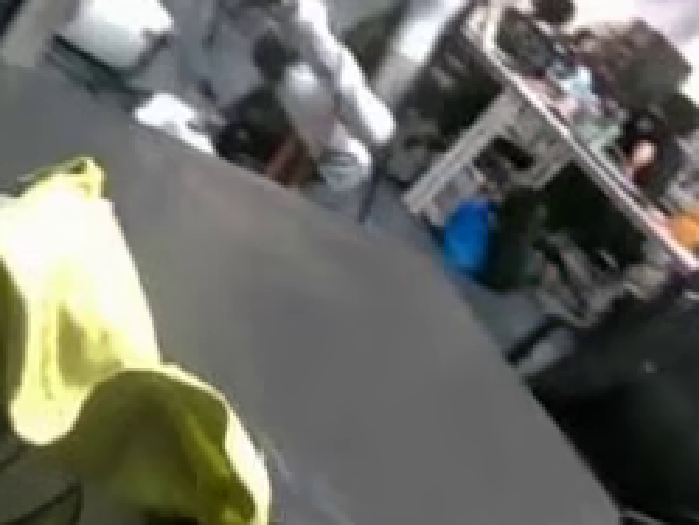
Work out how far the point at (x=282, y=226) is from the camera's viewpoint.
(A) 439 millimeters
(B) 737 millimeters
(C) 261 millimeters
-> B
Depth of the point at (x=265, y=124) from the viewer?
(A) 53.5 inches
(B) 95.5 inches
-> B
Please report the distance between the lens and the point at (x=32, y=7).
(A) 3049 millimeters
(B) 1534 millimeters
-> B
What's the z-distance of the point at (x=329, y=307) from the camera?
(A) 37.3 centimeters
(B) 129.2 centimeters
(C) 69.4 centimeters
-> C
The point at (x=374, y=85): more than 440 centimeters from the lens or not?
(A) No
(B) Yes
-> A
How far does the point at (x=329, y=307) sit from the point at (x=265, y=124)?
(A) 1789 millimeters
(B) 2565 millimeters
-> A
